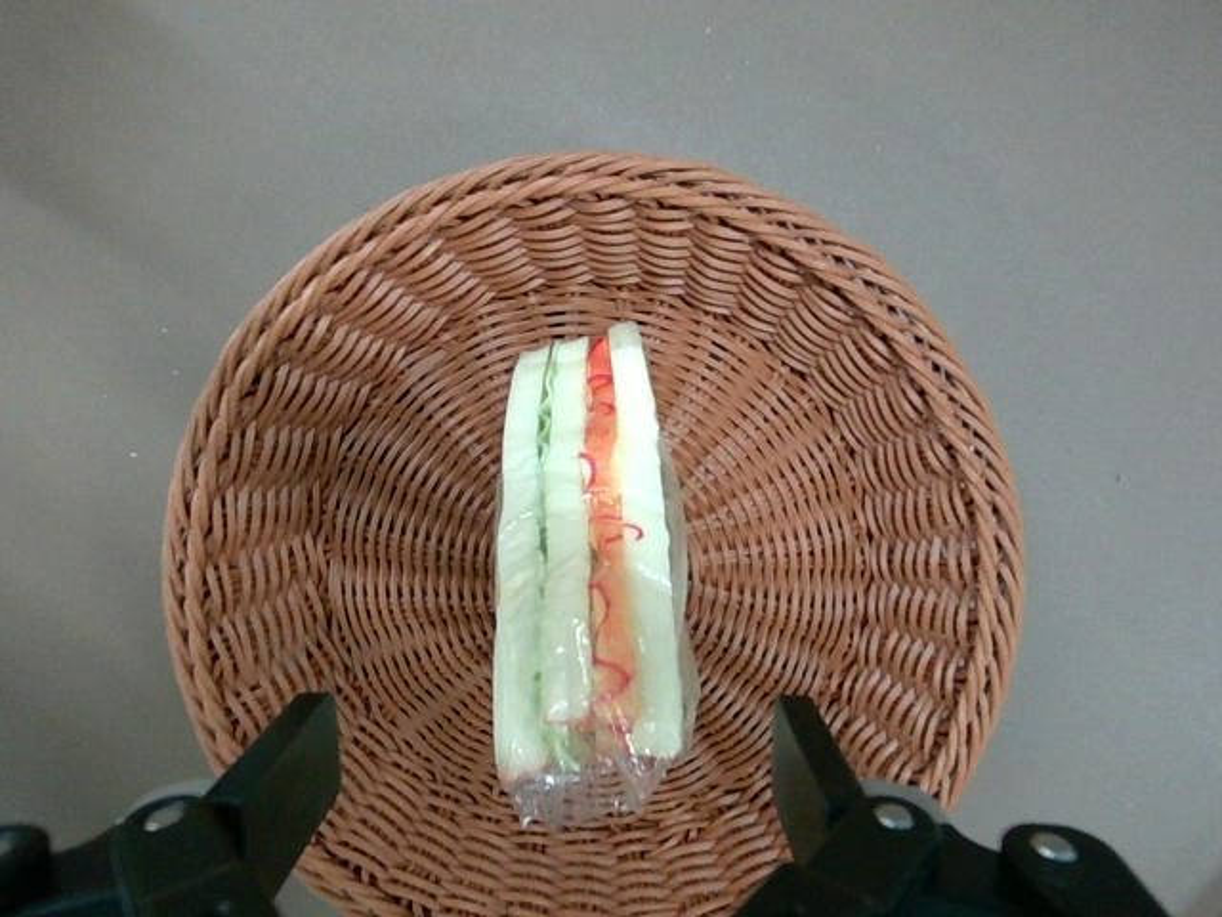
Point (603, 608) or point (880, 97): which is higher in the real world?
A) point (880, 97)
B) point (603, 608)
B)

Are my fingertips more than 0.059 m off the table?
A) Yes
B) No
A)

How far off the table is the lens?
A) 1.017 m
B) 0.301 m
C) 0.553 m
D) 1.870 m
B)

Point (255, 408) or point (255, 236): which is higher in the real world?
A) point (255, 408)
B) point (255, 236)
A)

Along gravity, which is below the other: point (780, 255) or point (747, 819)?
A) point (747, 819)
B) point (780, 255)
A)

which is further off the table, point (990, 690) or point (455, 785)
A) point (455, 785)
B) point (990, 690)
B)

